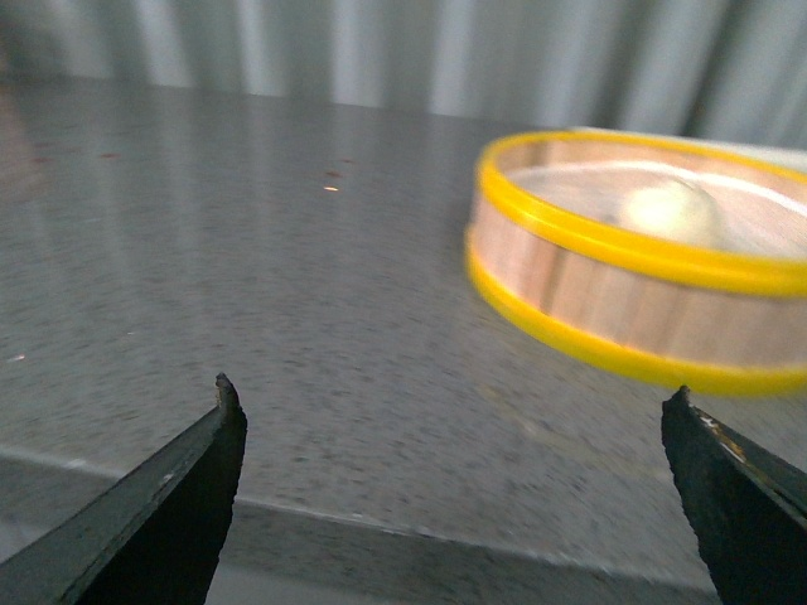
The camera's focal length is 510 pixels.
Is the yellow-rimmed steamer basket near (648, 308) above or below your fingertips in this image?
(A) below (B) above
B
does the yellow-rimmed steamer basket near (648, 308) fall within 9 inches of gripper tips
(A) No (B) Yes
B
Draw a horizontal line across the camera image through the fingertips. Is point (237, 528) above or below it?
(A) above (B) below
B
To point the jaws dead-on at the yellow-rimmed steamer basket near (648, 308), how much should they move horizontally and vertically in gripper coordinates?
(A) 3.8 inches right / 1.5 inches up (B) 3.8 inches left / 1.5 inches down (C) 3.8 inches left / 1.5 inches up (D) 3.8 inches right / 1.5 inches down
D
